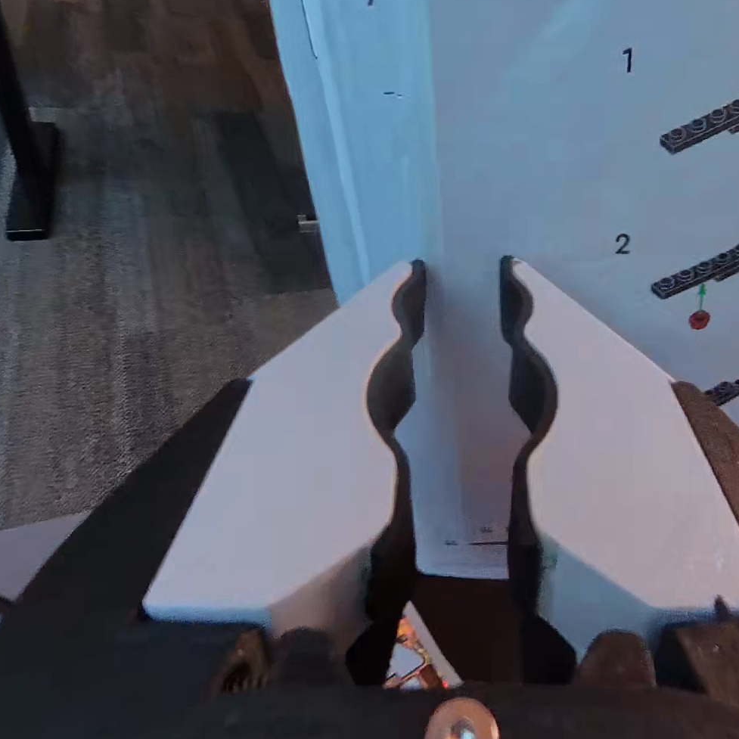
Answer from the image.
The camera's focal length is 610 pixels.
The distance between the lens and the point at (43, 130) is 187.3cm.
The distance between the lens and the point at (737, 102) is 11.8cm.
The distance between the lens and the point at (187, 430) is 9.2cm.
